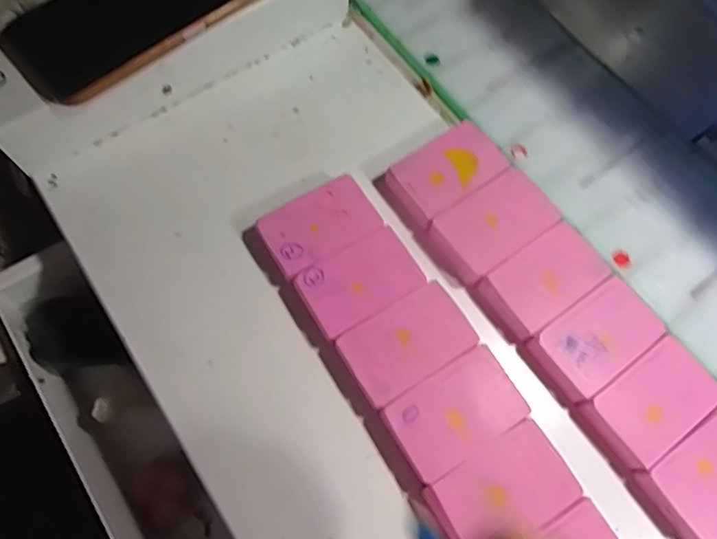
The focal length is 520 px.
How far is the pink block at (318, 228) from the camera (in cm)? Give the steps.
Endpoints: (267, 253), (365, 196)
True size ≈ 7.0 cm
Size in pixels = √((365 - 267)² + (253 - 196)²) = 113 px
Depth = focal length · true size / size in pixels = 520 · 7.0 / 113 = 32.2 cm
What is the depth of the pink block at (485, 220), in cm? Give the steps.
Endpoints: (438, 262), (539, 189)
True size ≈ 7.8 cm
Size in pixels = √((539 - 438)² + (262 - 189)²) = 125 px
Depth = focal length · true size / size in pixels = 520 · 7.8 / 125 = 32.4 cm
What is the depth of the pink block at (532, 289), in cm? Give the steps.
Endpoints: (491, 320), (588, 243)
True size ≈ 7.4 cm
Size in pixels = √((588 - 491)² + (320 - 243)²) = 124 px
Depth = focal length · true size / size in pixels = 520 · 7.4 / 124 = 31.0 cm
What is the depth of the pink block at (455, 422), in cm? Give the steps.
Endpoints: (401, 450), (508, 377)
True size ≈ 7.1 cm
Size in pixels = √((508 - 401)² + (450 - 377)²) = 130 px
Depth = focal length · true size / size in pixels = 520 · 7.1 / 130 = 28.4 cm
